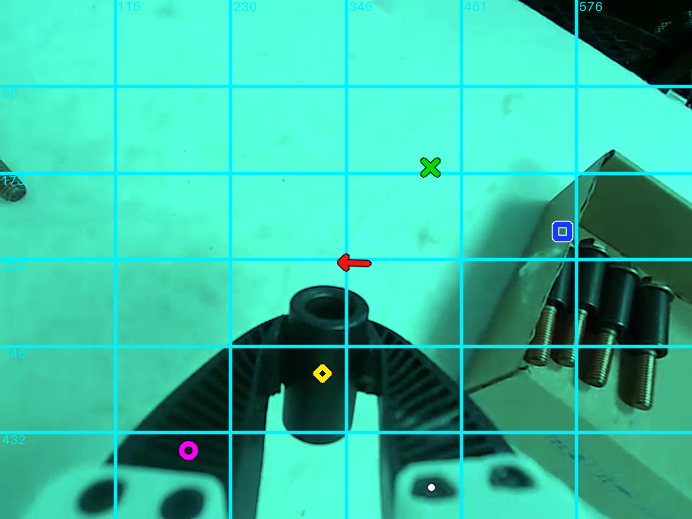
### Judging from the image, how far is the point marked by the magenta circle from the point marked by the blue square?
20.0 centimetres

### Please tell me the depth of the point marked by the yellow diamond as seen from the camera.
12.1 centimetres

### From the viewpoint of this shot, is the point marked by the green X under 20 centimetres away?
No

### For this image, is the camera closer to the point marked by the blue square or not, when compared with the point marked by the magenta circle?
No

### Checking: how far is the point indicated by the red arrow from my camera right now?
23.6 centimetres

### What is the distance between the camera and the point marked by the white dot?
7.7 centimetres

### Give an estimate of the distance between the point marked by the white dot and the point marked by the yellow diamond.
4.8 centimetres

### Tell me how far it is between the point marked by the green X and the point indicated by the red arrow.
8.7 centimetres

